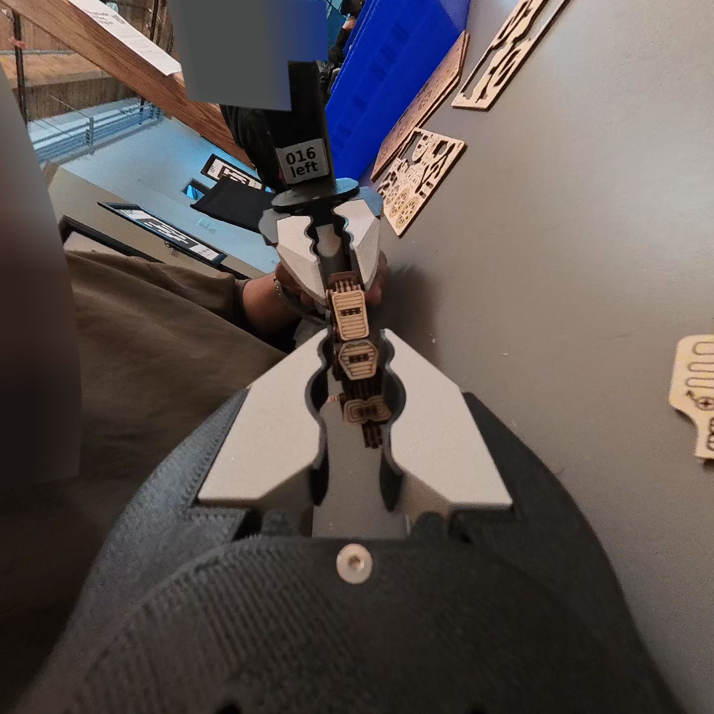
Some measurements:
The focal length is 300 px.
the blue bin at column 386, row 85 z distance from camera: 16.2 inches
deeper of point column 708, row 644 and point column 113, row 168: Point column 113, row 168
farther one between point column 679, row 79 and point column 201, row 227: Point column 201, row 227
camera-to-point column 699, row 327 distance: 3.5 inches
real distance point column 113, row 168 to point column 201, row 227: 44.4 inches
